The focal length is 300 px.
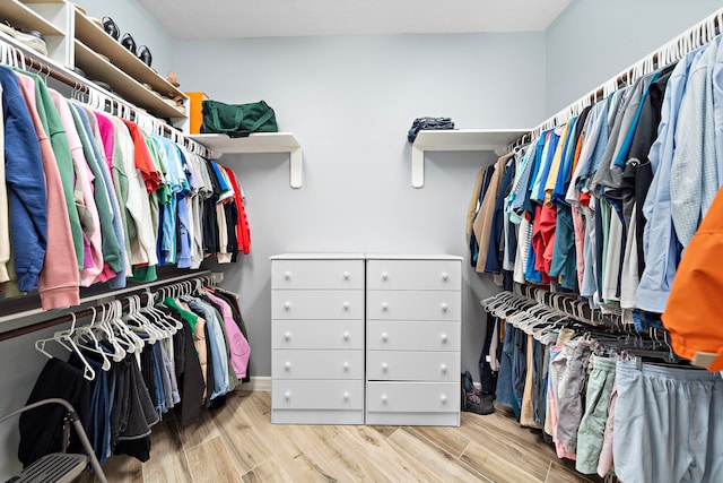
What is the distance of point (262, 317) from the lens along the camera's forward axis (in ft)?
7.72

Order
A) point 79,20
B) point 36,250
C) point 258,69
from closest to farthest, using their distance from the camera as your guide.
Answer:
point 36,250 < point 79,20 < point 258,69

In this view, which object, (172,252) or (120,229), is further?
(172,252)

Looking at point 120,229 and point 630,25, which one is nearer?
point 120,229

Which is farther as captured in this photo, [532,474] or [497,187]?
[497,187]

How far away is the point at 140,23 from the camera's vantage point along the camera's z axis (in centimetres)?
200

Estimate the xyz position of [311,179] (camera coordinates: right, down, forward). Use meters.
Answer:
(-0.39, -0.49, 2.34)

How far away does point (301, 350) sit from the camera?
6.03 ft

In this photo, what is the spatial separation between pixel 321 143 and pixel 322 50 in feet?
2.32

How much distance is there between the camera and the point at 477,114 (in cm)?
230

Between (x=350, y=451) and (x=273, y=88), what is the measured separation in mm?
2505

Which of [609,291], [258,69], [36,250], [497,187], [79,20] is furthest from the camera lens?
[258,69]

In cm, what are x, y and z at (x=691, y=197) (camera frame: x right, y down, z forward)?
(85, -11, 77)

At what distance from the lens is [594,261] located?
1110 mm

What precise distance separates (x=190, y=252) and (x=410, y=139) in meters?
1.67

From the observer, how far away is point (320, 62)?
7.58 ft

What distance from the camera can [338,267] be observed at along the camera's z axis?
6.04 feet

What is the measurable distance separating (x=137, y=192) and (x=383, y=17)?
1.96 meters

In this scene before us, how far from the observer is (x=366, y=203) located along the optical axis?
2.33 m

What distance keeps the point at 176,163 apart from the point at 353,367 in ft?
5.03

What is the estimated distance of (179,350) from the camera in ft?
5.26

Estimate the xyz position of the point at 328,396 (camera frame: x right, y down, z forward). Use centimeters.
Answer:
(-20, 95, 183)

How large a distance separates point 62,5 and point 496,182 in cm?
234
